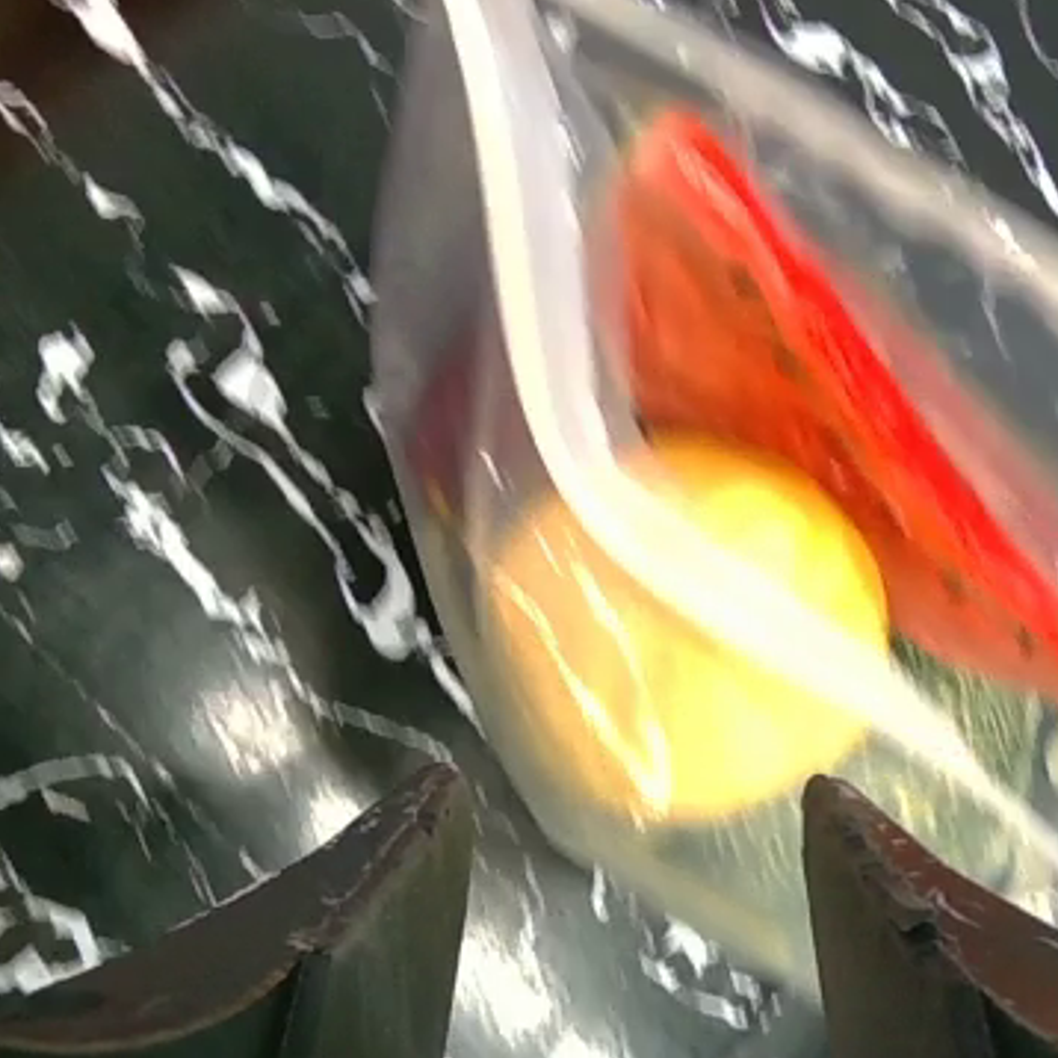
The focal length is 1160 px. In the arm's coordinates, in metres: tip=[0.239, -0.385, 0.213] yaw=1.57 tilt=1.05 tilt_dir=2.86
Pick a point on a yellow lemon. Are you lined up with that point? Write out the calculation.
Yellow lemon: at (669, 728)
Spot straight below the gripper: (344, 784)
Offset right in the image ≈ 0.026 m
Offset up in the image ≈ 0.011 m
Image right, in the arm's axes = (cos(yaw), sin(yaw)) = (cos(1.57), sin(1.57)) = (0.001, 1.000)
Image up, in the arm's axes = (-sin(yaw), cos(yaw)) = (-1.000, 0.001)
Move = offset right * image right + offset up * image up = 0.026 * (0.001, 1.000) + 0.011 * (-1.000, 0.001) = (-0.011, 0.026) m
Target = tip + move = (0.239, -0.385) + (-0.011, 0.026) = (0.228, -0.359) m
Length of the move = sqrt((-0.011)^2 + 0.026^2) = 0.028 m
Lined up (within 0.02 m)? 0.028 >= 0.02, so no
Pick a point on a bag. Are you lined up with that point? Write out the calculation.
Bag: at (749, 403)
Spot straight below the gripper: (344, 784)
Offset right in the image ≈ 0.036 m
Offset up in the image ≈ 0.068 m
Image right, in the arm's axes = (cos(yaw), sin(yaw)) = (cos(1.57), sin(1.57)) = (0.001, 1.000)
Image up, in the arm's axes = (-sin(yaw), cos(yaw)) = (-1.000, 0.001)
Move = offset right * image right + offset up * image up = 0.036 * (0.001, 1.000) + 0.068 * (-1.000, 0.001) = (-0.068, 0.036) m
Target = tip + move = (0.239, -0.385) + (-0.068, 0.036) = (0.171, -0.349) m
Length of the move = sqrt((-0.068)^2 + 0.036^2) = 0.077 m
Lined up (within 0.02 m)? 0.077 >= 0.02, so no
